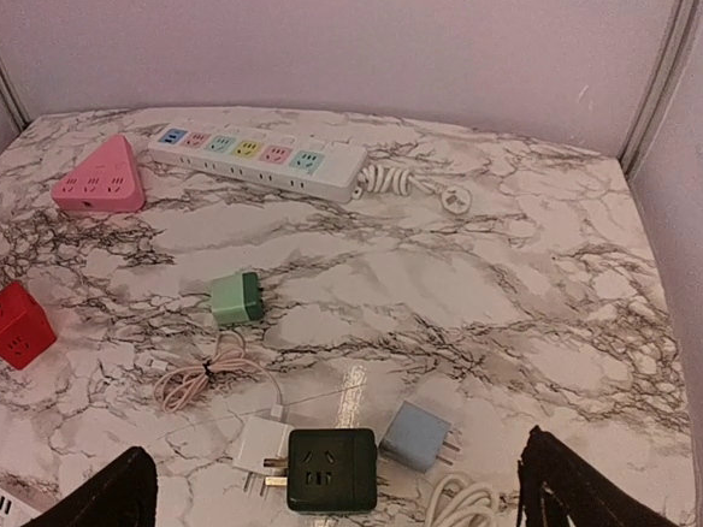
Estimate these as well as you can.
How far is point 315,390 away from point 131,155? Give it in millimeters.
399
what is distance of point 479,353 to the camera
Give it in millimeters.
356
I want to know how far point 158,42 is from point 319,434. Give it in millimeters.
628
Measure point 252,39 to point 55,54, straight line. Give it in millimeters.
418
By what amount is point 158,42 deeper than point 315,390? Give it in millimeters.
221
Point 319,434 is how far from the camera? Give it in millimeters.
260
